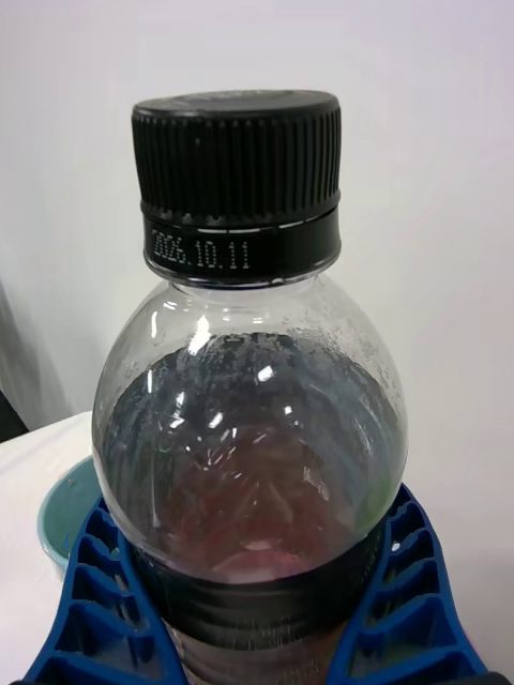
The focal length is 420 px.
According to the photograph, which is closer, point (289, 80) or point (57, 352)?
point (289, 80)

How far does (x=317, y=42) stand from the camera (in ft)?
1.09

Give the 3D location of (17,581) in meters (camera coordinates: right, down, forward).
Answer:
(-0.295, 0.297, 0.523)

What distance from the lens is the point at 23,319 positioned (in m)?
1.59

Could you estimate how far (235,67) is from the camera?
0.41 m

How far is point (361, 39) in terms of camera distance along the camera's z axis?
0.999 ft

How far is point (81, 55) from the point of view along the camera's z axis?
24.76 inches

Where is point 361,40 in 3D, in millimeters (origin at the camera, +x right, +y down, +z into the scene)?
(80, -224, 305)

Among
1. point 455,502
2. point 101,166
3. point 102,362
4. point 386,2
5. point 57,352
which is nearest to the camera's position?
point 386,2

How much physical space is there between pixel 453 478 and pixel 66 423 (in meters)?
0.78

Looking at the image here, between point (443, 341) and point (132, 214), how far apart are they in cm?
51.2

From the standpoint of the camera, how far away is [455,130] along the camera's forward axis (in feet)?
0.90

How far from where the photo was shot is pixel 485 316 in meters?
0.30

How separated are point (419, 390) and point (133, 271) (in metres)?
0.52

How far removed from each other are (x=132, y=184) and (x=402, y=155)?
44.4 cm

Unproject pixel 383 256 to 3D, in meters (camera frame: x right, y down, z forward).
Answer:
(0.107, -0.073, 0.343)

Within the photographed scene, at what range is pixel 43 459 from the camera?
77.5 cm

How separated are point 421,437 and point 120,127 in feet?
1.88

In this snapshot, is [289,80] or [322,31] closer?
[322,31]

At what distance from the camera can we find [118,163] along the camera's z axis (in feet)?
2.10

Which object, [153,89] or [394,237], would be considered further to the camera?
[153,89]

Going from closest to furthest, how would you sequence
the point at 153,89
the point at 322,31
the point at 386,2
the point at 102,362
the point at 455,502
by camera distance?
1. the point at 386,2
2. the point at 322,31
3. the point at 455,502
4. the point at 153,89
5. the point at 102,362

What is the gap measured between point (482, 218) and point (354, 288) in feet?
0.39
